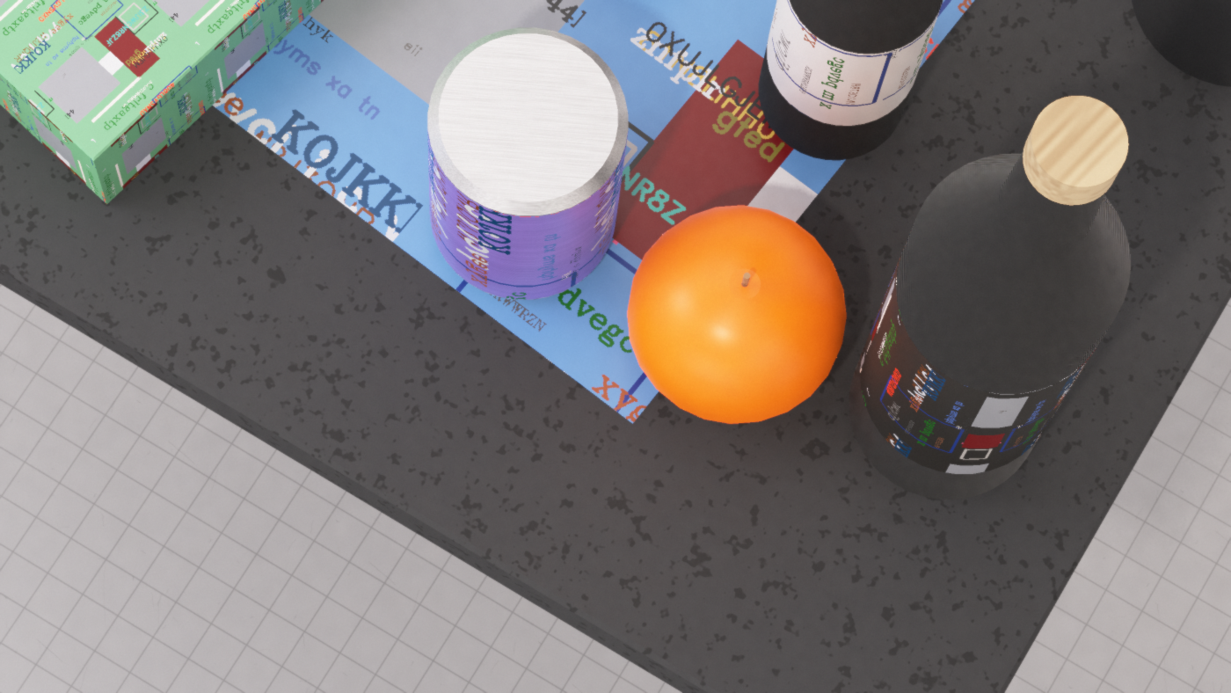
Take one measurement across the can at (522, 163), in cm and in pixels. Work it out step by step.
Real size: about 7.1 cm
Opposite edges: (428, 163), (622, 163)
Size in the image = 622 - 428 = 194 px
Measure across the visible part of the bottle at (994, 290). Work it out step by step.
Real size: about 7.4 cm
Opposite edges: (908, 237), (1093, 352)
Size in the image = sqrt((1093 - 908)^2 + (352 - 237)^2) = 218 px
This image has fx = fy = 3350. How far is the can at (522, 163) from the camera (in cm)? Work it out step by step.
Depth = focal length * real size / size in the image = 3350 * 7.1 / 194 = 122.6 cm
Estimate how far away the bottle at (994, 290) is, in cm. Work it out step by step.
Depth = focal length * real size / size in the image = 3350 * 7.4 / 218 = 113.7 cm
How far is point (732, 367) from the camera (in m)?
1.25
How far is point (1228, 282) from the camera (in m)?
1.34
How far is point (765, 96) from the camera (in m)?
1.34
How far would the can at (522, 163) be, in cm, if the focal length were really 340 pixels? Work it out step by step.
Depth = focal length * real size / size in the image = 340 * 7.1 / 194 = 12.4 cm
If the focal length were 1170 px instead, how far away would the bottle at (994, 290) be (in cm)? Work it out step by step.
Depth = focal length * real size / size in the image = 1170 * 7.4 / 218 = 39.7 cm
